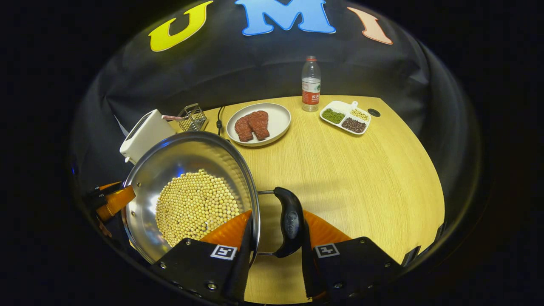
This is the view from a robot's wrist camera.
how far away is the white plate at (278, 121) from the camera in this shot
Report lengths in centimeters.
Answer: 42.8
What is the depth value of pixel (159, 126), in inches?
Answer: 13.5
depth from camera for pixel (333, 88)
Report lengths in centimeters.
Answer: 46.9
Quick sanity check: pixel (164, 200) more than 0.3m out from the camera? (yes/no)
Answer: no
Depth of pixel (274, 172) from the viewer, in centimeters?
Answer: 32.3
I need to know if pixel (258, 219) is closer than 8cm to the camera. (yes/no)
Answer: no
